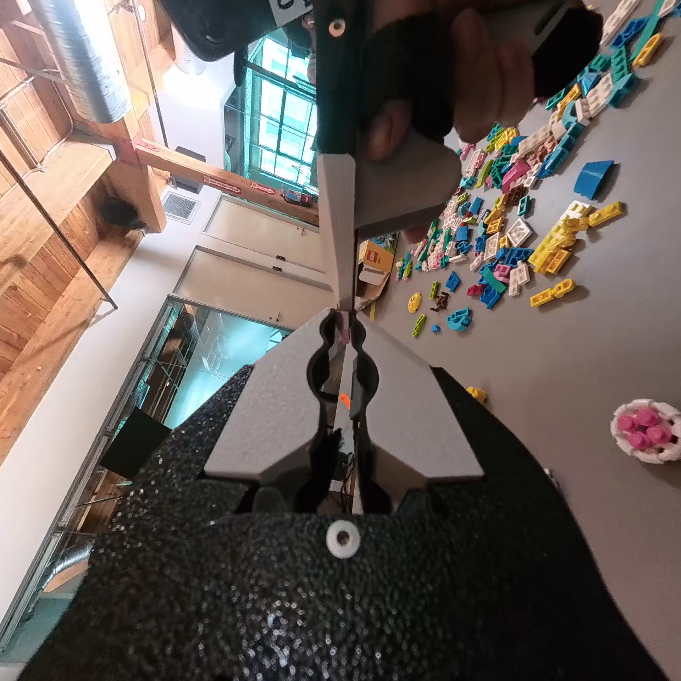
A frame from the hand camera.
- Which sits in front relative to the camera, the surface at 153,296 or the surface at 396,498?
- The surface at 396,498.
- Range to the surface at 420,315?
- 38.2 cm.
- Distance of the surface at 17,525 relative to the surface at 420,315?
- 428.4 cm.
